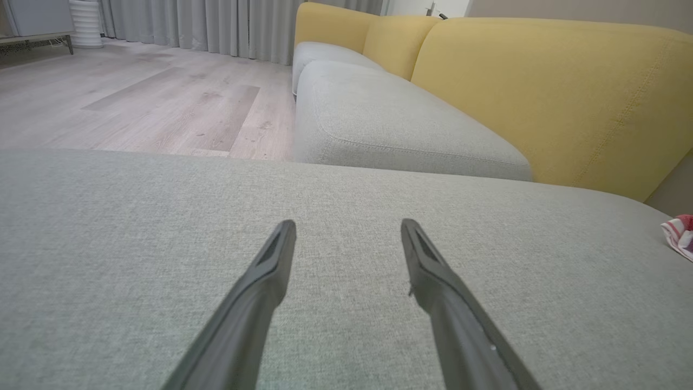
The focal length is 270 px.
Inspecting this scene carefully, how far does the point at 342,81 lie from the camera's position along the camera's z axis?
0.87 m

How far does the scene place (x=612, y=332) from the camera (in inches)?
6.57

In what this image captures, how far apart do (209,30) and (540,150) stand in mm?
3443

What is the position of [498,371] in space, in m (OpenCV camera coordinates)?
(0.030, 0.033, 0.052)

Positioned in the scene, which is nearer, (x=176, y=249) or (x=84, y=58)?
(x=176, y=249)

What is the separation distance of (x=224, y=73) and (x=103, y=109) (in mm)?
1220

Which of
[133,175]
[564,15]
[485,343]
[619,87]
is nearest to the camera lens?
[485,343]

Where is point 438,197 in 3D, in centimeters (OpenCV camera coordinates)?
(10.1, -1.0, 29.0)

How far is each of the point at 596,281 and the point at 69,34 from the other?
311.2cm

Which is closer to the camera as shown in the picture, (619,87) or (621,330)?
(621,330)

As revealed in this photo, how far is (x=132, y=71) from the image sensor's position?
1.80 m

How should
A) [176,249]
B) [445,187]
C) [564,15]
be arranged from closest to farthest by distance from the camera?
[176,249] → [445,187] → [564,15]

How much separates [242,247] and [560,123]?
0.78m

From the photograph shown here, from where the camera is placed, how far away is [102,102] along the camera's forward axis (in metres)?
1.26

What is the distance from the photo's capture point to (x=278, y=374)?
116mm

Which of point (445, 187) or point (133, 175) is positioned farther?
point (445, 187)

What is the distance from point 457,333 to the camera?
6.2 cm

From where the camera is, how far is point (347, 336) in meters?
0.14

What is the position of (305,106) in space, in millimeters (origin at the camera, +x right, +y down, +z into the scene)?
(-123, -304, 803)

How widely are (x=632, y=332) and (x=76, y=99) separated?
1.95m

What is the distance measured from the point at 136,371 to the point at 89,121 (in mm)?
1453

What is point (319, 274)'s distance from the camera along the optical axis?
0.17m

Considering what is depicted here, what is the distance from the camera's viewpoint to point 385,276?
173 millimetres
